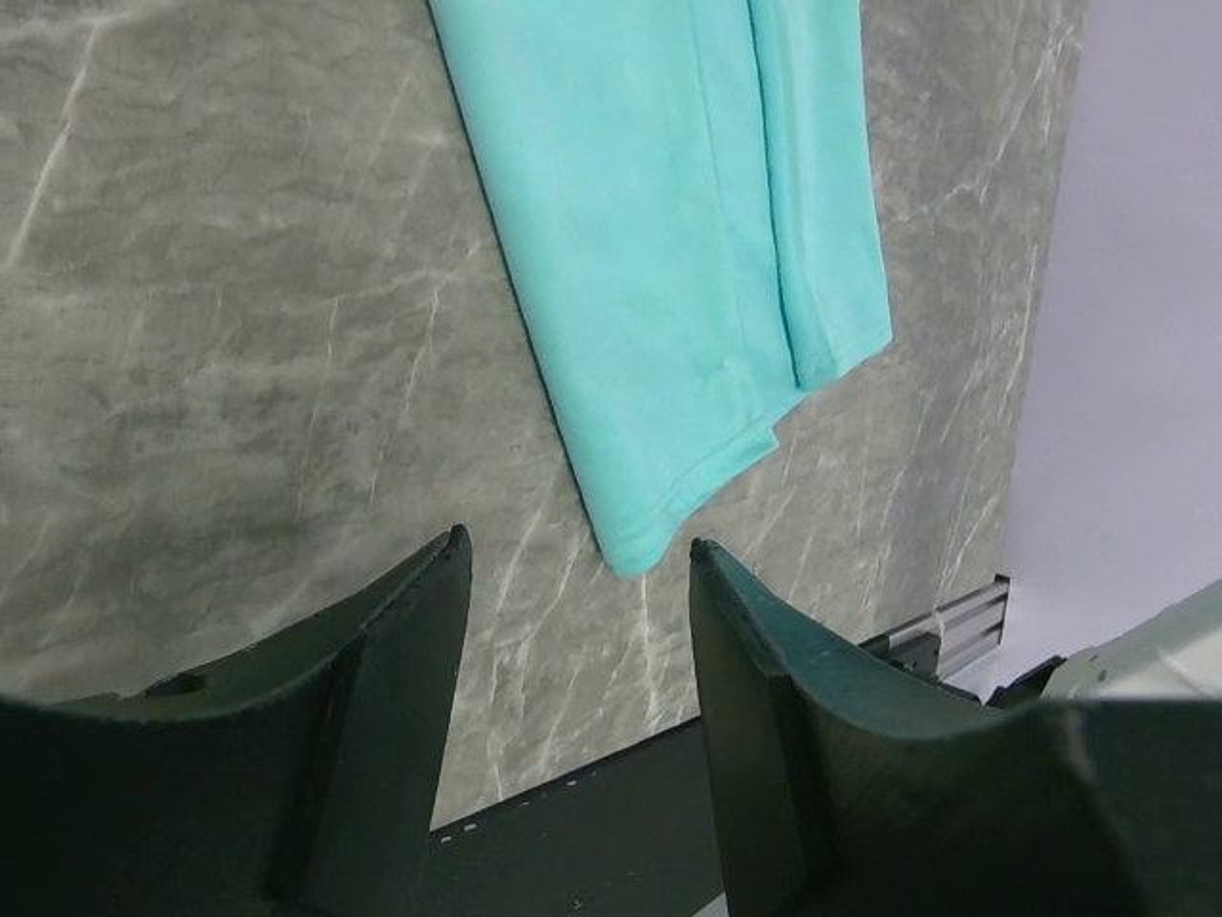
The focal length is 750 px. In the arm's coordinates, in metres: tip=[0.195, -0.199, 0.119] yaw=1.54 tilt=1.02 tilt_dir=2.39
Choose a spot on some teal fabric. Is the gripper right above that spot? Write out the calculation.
Teal fabric: at (673, 153)
Going straight down, the gripper lands at: (323, 473)
Offset right in the image ≈ 0.144 m
Offset up in the image ≈ 0.111 m
Image right, in the arm's axes = (cos(yaw), sin(yaw)) = (cos(1.54), sin(1.54)) = (0.031, 1.000)
Image up, in the arm's axes = (-sin(yaw), cos(yaw)) = (-1.000, 0.031)
Move = offset right · image right + offset up · image up = 0.144 · (0.031, 1.000) + 0.111 · (-1.000, 0.031) = (-0.107, 0.147) m
New position = tip + move = (0.195, -0.199) + (-0.107, 0.147) = (0.088, -0.052) m
Length of the move = √((-0.107)² + 0.147²) = 0.182 m
Lined up (within 0.02 m)? 0.182 ≥ 0.02, so no
